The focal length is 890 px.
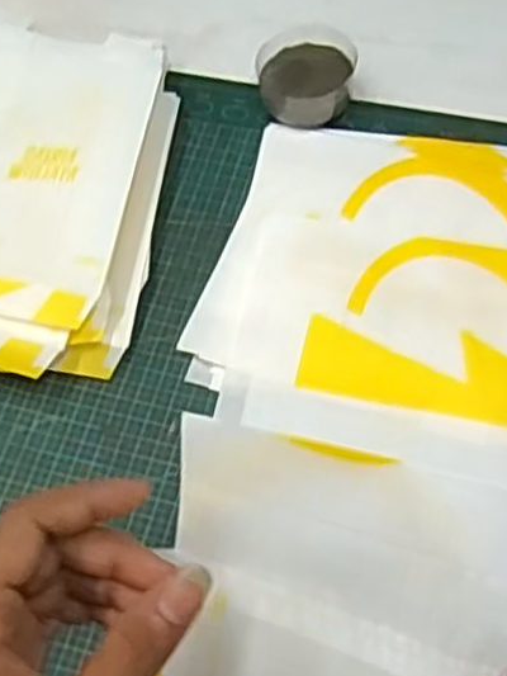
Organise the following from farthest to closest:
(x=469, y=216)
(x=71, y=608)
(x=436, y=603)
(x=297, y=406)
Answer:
(x=469, y=216)
(x=297, y=406)
(x=71, y=608)
(x=436, y=603)

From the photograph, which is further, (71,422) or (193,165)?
(193,165)

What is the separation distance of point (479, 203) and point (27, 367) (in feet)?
0.91

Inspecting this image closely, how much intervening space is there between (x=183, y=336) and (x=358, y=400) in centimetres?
10.5

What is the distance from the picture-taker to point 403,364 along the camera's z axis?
47.8 centimetres

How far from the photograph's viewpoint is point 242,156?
0.57 metres

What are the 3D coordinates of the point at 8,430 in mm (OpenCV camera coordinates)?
(-134, 50, 485)

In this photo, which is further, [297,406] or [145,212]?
[145,212]

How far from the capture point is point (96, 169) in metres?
0.51

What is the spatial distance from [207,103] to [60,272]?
0.604 feet

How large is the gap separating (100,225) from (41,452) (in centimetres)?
12.9

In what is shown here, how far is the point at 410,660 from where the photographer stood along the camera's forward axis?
306mm

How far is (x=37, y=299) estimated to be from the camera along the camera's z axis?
47.3cm

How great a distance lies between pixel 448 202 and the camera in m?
0.53

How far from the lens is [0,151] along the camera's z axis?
51.5cm

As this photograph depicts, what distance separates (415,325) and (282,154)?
0.15 metres

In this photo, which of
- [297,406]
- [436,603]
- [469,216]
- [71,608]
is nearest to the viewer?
[436,603]

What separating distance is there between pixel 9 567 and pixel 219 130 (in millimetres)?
363

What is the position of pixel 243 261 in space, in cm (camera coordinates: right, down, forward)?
(-0.6, -4.5, 52.3)

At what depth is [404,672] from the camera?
0.31 meters

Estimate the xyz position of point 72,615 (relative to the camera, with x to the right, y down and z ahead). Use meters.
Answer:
(-0.071, 0.109, 0.349)

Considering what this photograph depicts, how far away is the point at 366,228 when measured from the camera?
20.59 inches

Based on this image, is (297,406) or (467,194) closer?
(297,406)
